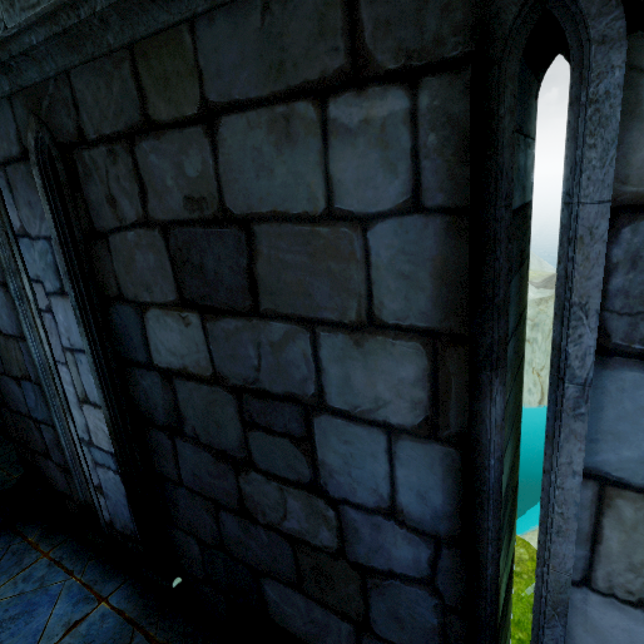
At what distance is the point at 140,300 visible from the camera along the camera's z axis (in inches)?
98.4

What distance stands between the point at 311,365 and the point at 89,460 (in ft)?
9.55

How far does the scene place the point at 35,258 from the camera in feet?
10.1

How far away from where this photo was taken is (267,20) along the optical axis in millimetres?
1469

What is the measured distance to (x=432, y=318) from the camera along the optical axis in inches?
58.8

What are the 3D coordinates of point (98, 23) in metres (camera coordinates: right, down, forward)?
(-1.04, -1.40, 1.89)

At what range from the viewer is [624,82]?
3.19ft

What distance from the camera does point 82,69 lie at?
212 cm

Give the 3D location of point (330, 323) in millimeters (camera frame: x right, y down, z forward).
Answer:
(39, 6, 1758)

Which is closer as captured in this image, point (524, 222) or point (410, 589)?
point (524, 222)

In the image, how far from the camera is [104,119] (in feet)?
7.05

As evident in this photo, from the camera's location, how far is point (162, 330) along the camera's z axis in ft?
8.13

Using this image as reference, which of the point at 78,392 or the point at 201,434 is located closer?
the point at 201,434

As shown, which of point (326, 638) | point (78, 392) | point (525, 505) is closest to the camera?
point (326, 638)

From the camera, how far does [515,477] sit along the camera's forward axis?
2.00 m

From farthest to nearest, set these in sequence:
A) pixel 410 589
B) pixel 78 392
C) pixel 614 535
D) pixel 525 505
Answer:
pixel 525 505
pixel 78 392
pixel 410 589
pixel 614 535

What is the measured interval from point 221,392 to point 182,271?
72cm

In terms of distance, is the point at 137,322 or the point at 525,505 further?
the point at 525,505

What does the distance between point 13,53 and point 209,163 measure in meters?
1.46

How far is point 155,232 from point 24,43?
47.7 inches

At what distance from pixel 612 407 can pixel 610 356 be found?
18 cm

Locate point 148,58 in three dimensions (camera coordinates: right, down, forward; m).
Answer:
(-0.80, -1.22, 1.85)

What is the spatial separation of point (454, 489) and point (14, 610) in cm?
407
